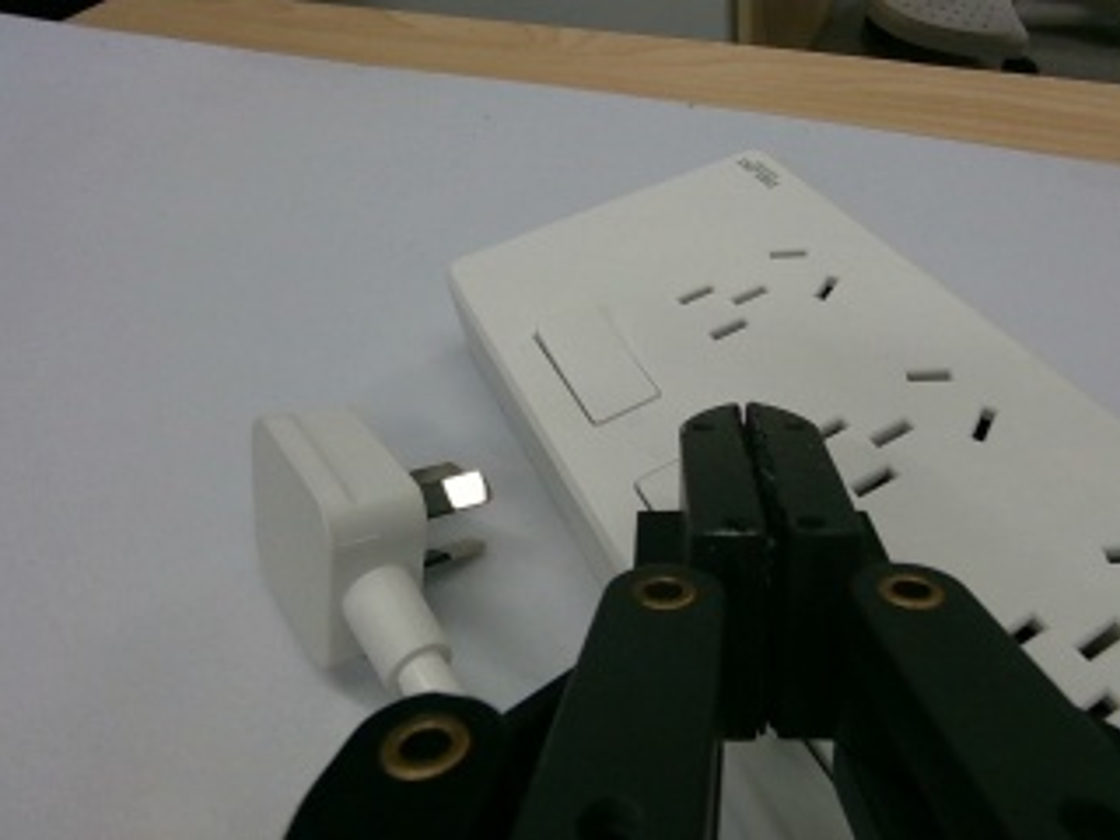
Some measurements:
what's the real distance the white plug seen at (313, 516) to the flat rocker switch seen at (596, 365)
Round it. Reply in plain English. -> Straight-line distance, the white plug seen at (313, 516) to the flat rocker switch seen at (596, 365): 6 cm.
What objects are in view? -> Power strip, plug with cord, black gripper, table
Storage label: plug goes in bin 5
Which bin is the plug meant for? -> The plug is meant for bin 5.
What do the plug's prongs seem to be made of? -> They seem to be made of shiny metal.
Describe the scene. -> A white power strip with switches and sockets lies on a pale surface, with an unplugged white plug to its left. A black gripper with closed jaws reaches in from the bottom of the view. A light wood edge runs across the top.
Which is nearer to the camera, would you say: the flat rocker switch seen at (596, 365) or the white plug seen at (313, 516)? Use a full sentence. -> Of the flat rocker switch seen at (596, 365) and the white plug seen at (313, 516), nearest the camera position is the white plug.
